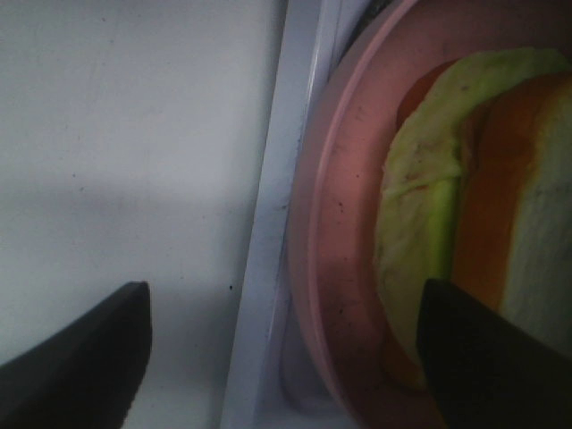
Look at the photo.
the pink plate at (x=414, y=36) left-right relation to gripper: Right.
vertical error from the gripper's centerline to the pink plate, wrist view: Up 68 millimetres.
